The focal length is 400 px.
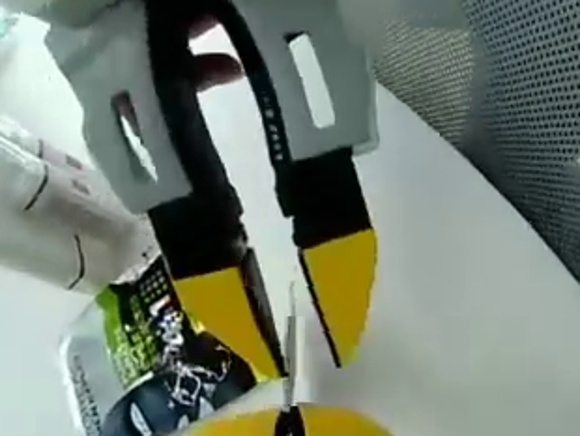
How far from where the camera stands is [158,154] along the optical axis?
0.100 m

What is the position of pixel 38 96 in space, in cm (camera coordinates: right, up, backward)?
(-37.0, 18.4, -48.0)

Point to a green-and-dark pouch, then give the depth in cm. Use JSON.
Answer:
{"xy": [154, 367], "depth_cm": 21.2}

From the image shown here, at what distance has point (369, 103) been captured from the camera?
3.80 inches

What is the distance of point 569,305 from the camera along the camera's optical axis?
5.55 inches

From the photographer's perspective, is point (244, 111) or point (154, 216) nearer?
point (154, 216)

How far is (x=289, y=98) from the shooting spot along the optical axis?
9.7cm

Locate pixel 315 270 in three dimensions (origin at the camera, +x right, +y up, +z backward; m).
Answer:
(0.007, -0.014, -0.107)

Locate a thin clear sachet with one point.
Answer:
[294, 341]

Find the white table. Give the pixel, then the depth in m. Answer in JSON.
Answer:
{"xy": [487, 341], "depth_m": 0.153}

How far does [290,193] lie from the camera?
10.2cm

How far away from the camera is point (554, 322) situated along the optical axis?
0.465 ft

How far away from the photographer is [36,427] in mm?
244

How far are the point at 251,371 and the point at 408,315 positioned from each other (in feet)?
0.272

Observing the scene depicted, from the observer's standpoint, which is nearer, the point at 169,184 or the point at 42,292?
the point at 169,184

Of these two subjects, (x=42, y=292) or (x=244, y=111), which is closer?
(x=244, y=111)

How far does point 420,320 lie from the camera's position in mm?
169

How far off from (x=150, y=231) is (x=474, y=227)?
7.96 inches

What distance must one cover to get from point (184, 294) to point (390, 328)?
4.06 inches

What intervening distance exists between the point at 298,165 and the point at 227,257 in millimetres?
32
